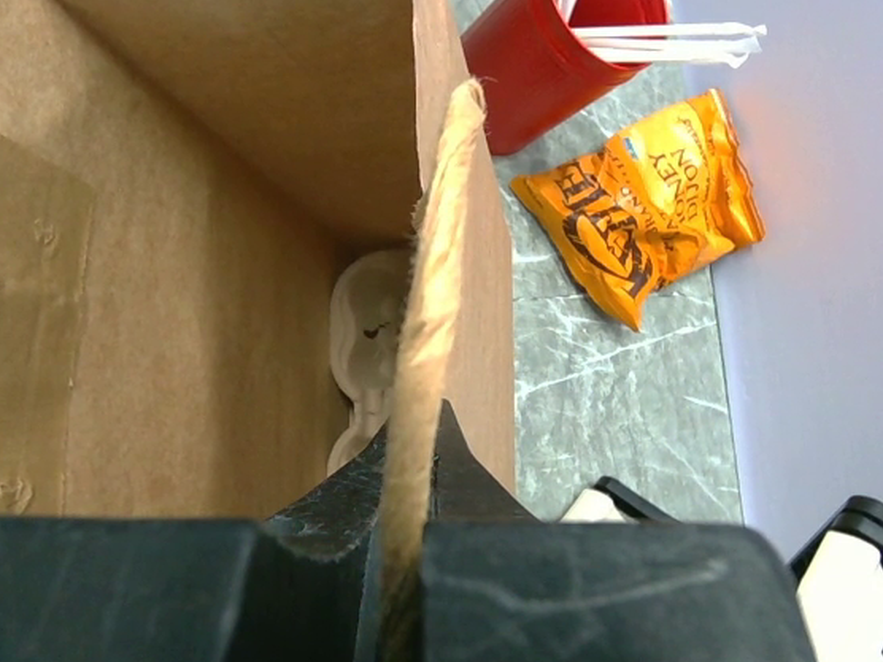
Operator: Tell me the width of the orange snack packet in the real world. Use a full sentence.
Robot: Side to side, the width of the orange snack packet is about 144 mm.
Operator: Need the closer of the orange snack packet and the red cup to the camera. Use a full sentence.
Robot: Checking the orange snack packet against the red cup, the one with less depth is the red cup.
